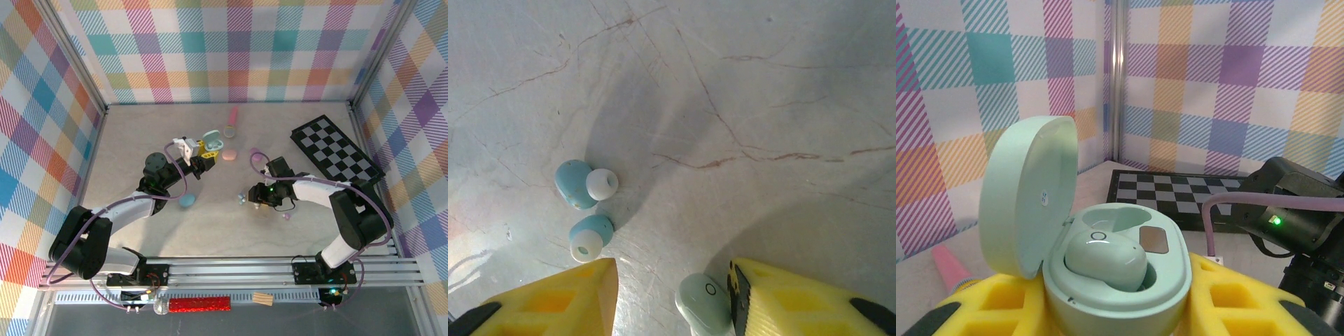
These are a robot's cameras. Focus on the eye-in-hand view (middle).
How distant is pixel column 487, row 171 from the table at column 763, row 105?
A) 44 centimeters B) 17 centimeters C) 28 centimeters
B
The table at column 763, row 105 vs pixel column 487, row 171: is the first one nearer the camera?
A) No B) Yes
B
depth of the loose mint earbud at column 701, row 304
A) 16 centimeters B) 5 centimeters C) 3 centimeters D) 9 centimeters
D
